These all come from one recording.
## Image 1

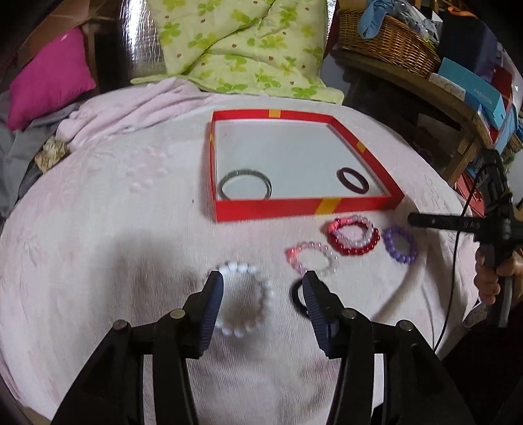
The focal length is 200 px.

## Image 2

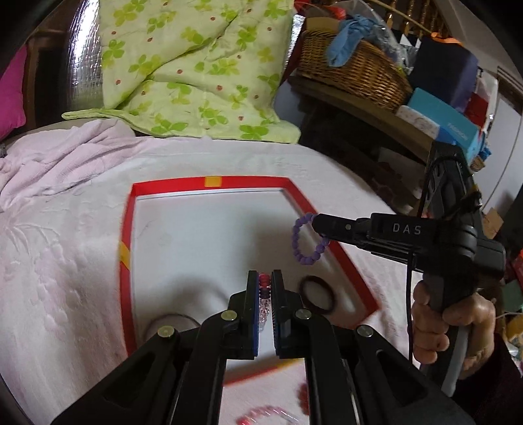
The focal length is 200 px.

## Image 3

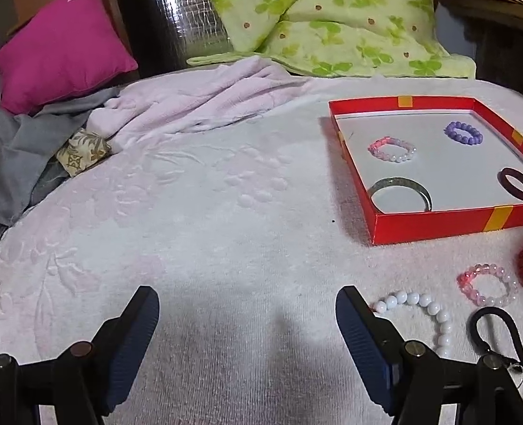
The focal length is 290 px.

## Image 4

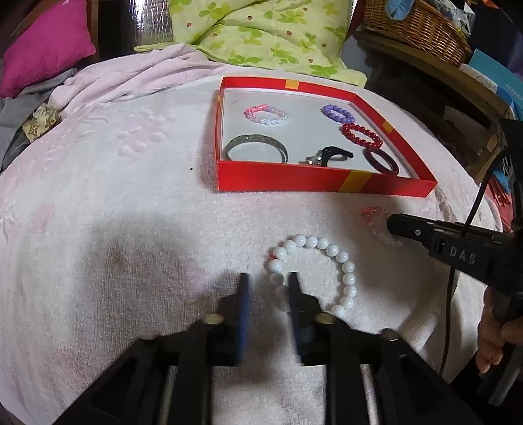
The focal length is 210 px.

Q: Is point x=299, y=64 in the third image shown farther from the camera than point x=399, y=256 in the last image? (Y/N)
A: Y
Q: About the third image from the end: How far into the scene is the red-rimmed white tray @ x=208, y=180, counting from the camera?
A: 30.0 centimeters
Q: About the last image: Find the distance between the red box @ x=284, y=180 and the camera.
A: 17.8 centimeters
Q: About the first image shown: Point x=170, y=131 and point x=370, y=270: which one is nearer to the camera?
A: Point x=370, y=270
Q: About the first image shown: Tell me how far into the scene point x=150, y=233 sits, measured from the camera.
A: 19.5 centimeters
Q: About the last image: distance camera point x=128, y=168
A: 18.7 centimeters
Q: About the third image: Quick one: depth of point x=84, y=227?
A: 32.1 centimeters
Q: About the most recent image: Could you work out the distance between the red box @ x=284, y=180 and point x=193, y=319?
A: 12.7 centimeters
